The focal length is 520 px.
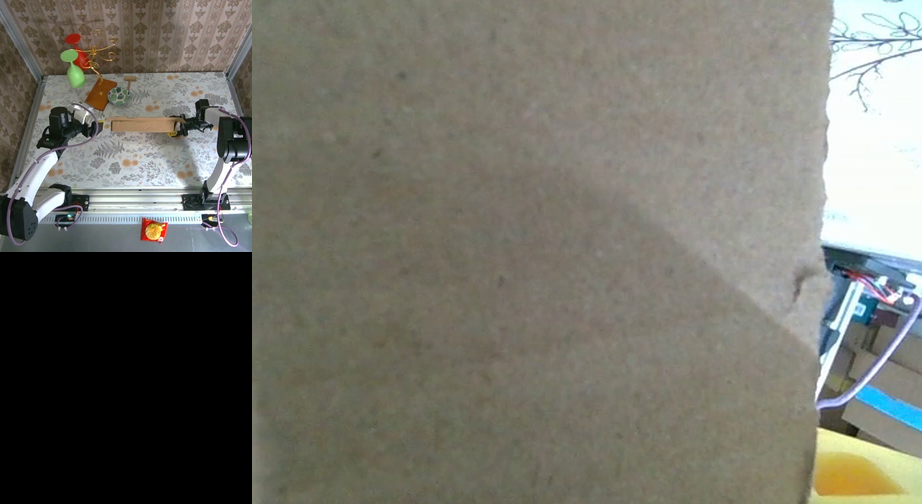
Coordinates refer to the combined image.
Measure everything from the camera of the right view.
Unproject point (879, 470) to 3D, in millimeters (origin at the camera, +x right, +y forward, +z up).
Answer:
(37, 67, -27)

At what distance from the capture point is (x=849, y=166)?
0.218m

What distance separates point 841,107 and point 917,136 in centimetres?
2.4

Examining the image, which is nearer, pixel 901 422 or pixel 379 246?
pixel 379 246

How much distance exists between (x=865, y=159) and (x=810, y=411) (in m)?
0.171

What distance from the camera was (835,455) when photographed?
2.81 inches

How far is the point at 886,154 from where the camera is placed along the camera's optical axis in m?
0.187

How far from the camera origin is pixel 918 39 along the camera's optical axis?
10.8 cm

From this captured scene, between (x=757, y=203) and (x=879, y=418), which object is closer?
(x=757, y=203)

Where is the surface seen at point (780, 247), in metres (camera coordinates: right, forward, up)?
(0.021, 0.057, 0.001)

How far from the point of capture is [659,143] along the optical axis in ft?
0.167

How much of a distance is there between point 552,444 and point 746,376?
22mm

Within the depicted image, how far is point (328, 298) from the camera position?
4.4 cm

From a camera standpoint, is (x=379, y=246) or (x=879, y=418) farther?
(x=879, y=418)

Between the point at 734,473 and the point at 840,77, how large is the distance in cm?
12.2

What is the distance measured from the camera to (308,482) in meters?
0.046

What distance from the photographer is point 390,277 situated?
0.045 meters
